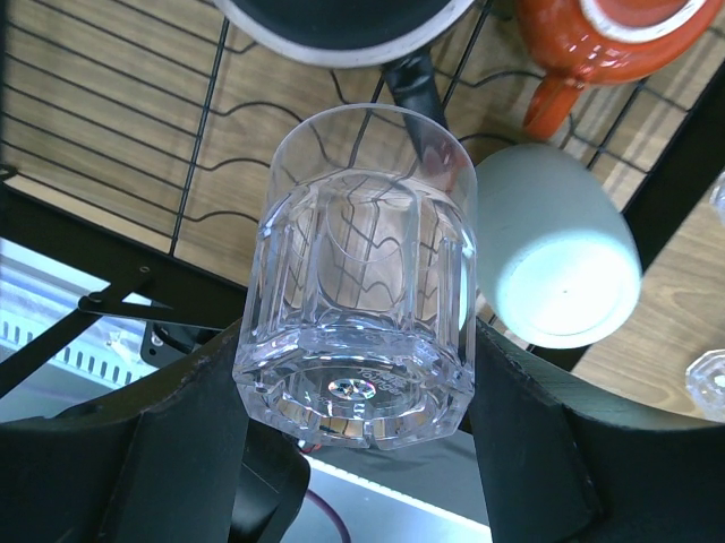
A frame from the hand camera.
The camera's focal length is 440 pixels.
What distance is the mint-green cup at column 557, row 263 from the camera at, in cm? 15.8 cm
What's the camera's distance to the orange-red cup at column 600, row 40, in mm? 172 mm
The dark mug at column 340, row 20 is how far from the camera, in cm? 12.8 cm
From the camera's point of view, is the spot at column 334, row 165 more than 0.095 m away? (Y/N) Y
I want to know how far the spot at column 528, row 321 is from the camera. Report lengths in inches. 6.7 in
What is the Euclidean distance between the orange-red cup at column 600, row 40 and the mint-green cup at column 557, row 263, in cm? 9.2 cm
